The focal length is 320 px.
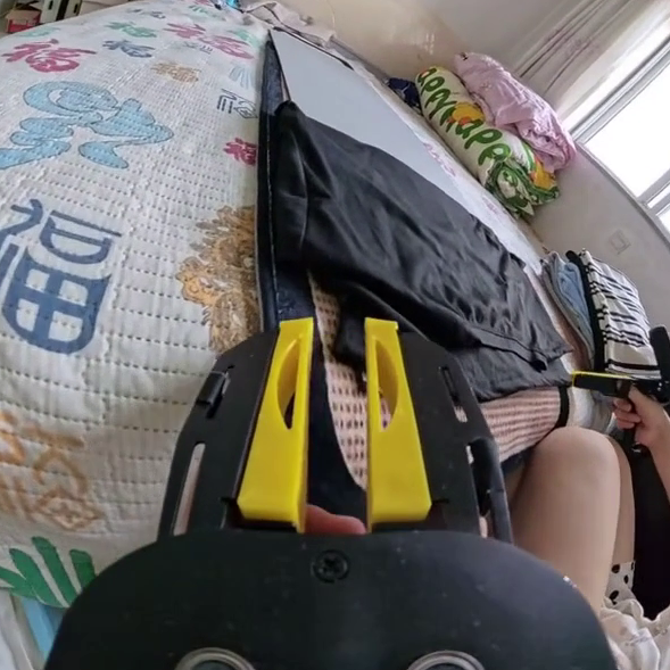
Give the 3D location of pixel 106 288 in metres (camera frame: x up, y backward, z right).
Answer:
(0.030, -0.183, -0.155)

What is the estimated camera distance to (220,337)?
0.715 ft

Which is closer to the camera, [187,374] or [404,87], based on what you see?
[187,374]

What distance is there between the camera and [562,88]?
164.5cm

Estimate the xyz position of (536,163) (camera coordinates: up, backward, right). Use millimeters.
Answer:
(1102, -1648, 1317)

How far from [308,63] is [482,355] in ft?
3.982

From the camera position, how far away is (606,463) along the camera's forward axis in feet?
1.305

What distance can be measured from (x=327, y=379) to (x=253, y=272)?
0.116 meters

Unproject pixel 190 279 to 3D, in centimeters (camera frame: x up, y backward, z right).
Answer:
(4.2, -22.9, -11.1)

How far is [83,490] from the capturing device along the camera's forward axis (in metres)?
0.146

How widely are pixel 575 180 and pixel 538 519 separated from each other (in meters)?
2.373

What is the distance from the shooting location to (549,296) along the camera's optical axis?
3.320 feet

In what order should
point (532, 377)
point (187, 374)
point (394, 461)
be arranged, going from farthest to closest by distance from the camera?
point (532, 377)
point (187, 374)
point (394, 461)

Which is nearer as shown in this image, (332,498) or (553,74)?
(332,498)

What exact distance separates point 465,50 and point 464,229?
2.932 meters

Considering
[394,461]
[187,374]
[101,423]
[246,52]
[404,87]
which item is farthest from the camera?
[404,87]

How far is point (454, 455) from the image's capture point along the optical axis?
0.237 ft

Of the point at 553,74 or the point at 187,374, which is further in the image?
the point at 553,74

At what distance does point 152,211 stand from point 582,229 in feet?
8.000

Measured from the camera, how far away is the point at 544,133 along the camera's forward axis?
4.910ft

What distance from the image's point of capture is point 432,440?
7.6cm

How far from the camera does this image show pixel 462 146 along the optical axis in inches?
66.44

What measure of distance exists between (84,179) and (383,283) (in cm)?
29.9
